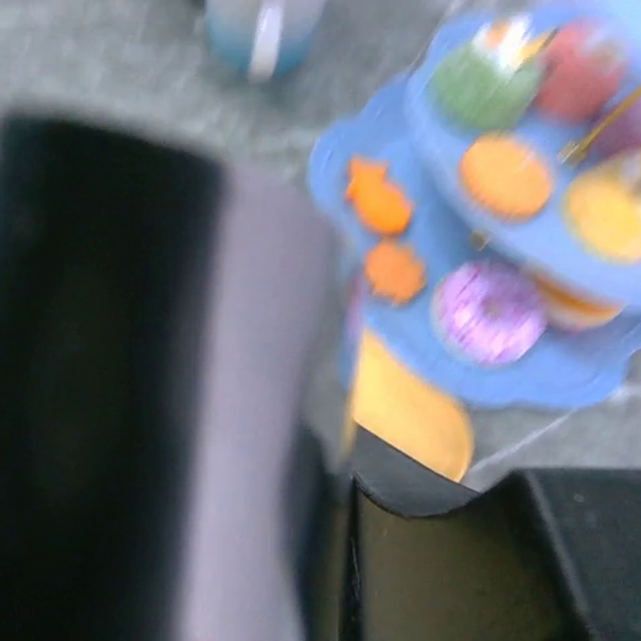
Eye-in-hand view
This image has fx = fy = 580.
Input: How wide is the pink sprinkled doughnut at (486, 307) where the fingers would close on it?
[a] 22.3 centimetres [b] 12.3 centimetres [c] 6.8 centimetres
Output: [c]
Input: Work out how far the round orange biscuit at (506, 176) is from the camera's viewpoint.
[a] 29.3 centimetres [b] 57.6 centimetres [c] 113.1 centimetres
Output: [a]
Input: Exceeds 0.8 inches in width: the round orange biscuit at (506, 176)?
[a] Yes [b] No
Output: [a]
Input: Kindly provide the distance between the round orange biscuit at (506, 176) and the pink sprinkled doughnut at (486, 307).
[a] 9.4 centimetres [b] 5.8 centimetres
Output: [a]
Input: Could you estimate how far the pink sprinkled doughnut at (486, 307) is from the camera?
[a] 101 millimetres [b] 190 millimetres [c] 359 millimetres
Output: [c]
